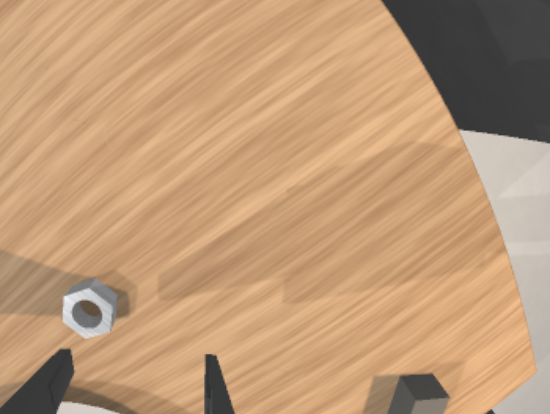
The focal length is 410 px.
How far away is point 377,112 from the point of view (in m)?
0.194

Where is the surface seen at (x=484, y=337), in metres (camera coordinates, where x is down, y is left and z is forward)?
(0.079, -0.143, 0.236)

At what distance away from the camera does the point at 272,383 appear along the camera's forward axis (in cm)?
21.9

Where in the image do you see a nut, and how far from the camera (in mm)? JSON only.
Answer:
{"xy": [85, 320], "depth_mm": 187}

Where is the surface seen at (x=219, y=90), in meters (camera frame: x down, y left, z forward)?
(-0.054, 0.024, 0.180)

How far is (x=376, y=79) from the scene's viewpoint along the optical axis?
19.0 centimetres

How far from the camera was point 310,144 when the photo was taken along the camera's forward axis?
0.192 m

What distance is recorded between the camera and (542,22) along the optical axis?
392 mm

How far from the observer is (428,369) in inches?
9.22

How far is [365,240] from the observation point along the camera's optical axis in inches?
8.16

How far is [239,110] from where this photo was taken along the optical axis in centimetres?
18.4
